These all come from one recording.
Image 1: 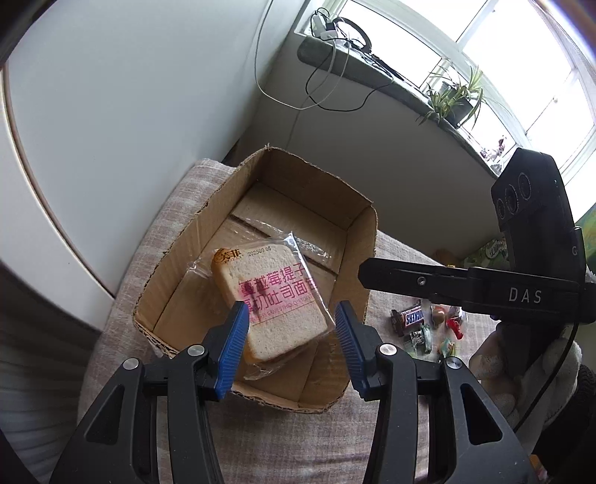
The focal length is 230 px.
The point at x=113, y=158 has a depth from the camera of 12 centimetres.
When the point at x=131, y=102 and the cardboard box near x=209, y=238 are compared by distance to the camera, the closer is the point at x=131, y=102.
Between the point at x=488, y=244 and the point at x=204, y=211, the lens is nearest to the point at x=204, y=211.
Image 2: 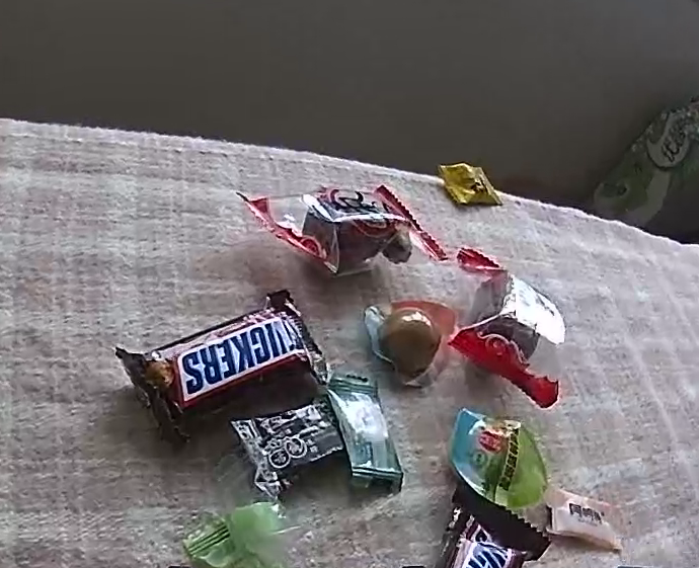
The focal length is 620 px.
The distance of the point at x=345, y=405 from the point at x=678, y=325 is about 30 centimetres.
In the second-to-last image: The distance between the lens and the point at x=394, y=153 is 62 centimetres.
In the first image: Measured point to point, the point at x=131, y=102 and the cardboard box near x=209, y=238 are 16 centimetres apart.
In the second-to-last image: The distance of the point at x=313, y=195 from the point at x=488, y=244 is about 102 centimetres.
